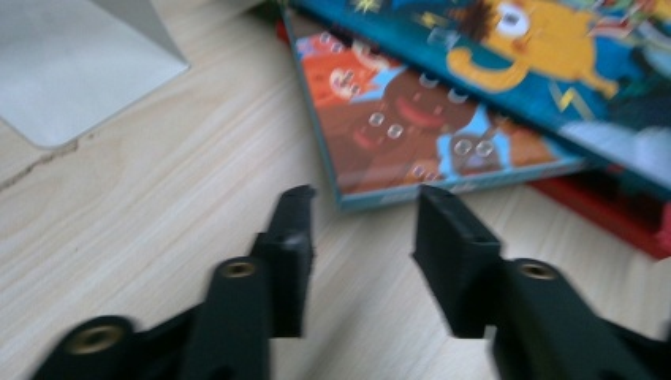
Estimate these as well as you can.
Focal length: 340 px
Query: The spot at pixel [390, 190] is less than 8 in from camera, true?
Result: Yes
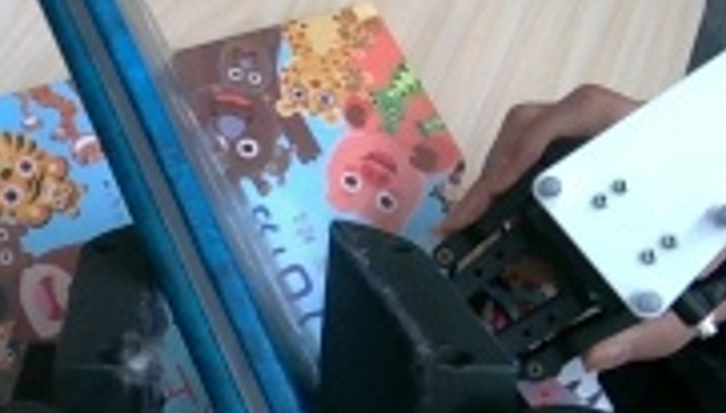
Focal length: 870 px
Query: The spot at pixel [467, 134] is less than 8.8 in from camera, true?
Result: No
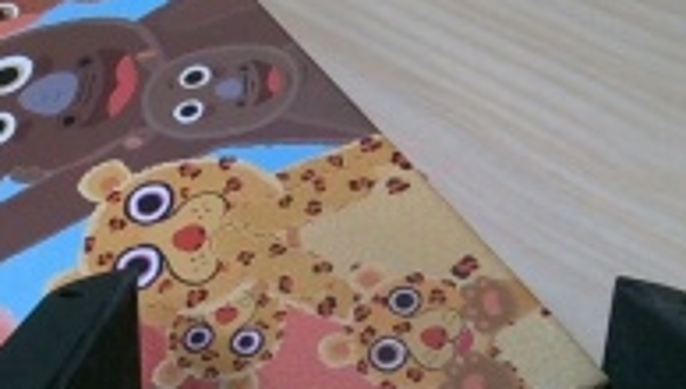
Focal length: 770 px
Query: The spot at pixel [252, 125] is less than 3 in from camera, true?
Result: No
